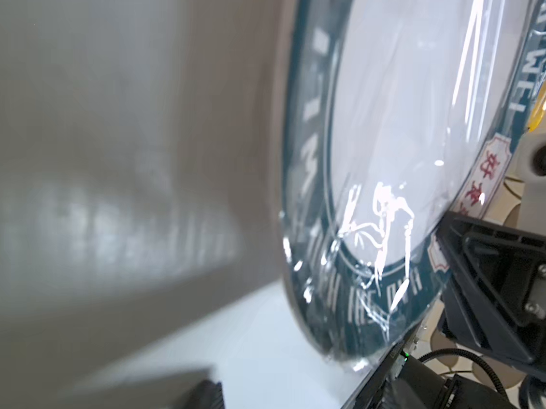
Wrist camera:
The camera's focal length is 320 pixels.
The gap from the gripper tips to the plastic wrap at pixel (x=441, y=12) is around 4 in.
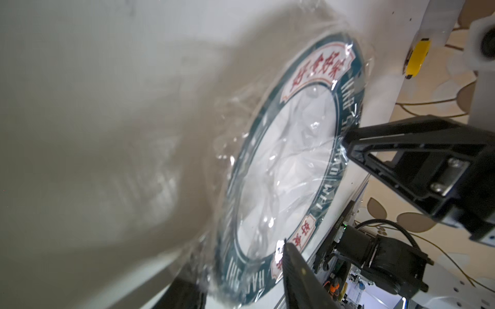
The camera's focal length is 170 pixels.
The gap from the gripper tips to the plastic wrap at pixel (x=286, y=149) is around 2 in.
